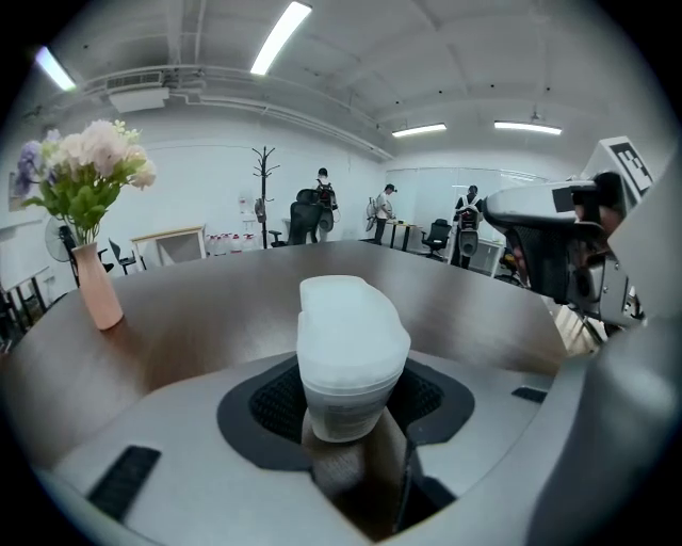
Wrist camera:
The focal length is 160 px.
Prompt: Depth order question: does pixel 199,346 come after pixel 260,309 going away from the camera?
(A) No
(B) Yes
Response: (A) No

Prompt: Which has the lower depth value, pixel 220,307 or pixel 333,231?
(A) pixel 333,231
(B) pixel 220,307
Response: (B) pixel 220,307

Prompt: I'd like the distance from the camera to pixel 288,318.
(A) 216 mm
(B) 334 mm
Response: (A) 216 mm

Prompt: Let me check the distance from pixel 288,318 to pixel 269,194.
(A) 5129 mm
(B) 3124 mm
Response: (B) 3124 mm

Prompt: Checking: how far is pixel 269,194 from my camera right now?
(A) 2660 mm
(B) 1354 mm
Response: (A) 2660 mm

Prompt: Depth to pixel 229,220, please.
(A) 2354 mm
(B) 4520 mm
Response: (A) 2354 mm

Prompt: What is the Euclidean distance between pixel 229,220 and pixel 333,231?
(A) 1193 mm
(B) 2282 mm
Response: (B) 2282 mm

